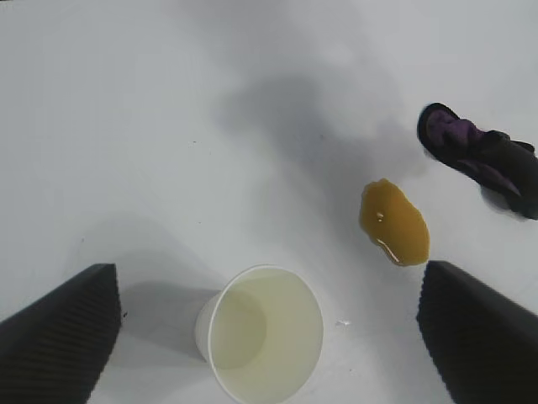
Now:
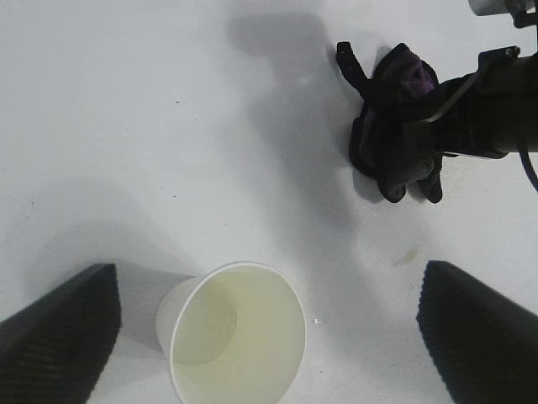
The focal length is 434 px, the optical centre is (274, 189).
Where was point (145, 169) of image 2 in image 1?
[172, 202]
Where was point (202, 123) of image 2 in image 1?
[216, 158]
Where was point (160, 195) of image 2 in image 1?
[188, 223]
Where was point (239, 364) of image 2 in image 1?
[272, 362]
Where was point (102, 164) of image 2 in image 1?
[136, 202]
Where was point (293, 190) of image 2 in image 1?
[304, 207]
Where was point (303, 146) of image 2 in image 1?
[307, 168]
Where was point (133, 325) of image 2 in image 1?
[176, 337]
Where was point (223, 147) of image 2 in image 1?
[237, 176]
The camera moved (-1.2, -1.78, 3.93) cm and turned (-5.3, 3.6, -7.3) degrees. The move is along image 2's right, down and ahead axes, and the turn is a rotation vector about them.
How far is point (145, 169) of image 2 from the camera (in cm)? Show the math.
In image 1: (172, 202)
Lens distortion: small
With the camera's turn undone = (172, 202) rotated by (5.3, -3.6, 7.3) degrees = (144, 147)
Shift in y = 147 − 169 = -22 px
Pixels from centre = 147 − 189 = -42 px
Depth = (focal length × move down − pixels from centre × move ahead) ÷ shift = (434 × (-1.78) − (-42) × 3.93) ÷ (-22) = (-772.52 − (-165.06)) ÷ (-22) = -607.46 ÷ (-22) = 27.6 cm
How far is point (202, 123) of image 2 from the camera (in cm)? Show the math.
In image 1: (216, 158)
Lens distortion: small
With the camera's turn undone = (216, 158) rotated by (5.3, -3.6, 7.3) degrees = (194, 108)
Shift in y = 108 − 123 = -15 px
Pixels from centre = 108 − 189 = -81 px
Depth = (focal length × move down − pixels from centre × move ahead) ÷ shift = (434 × (-1.78) − (-81) × 3.93) ÷ (-15) = (-772.52 − (-318.33)) ÷ (-15) = -454.19 ÷ (-15) = 30.3 cm
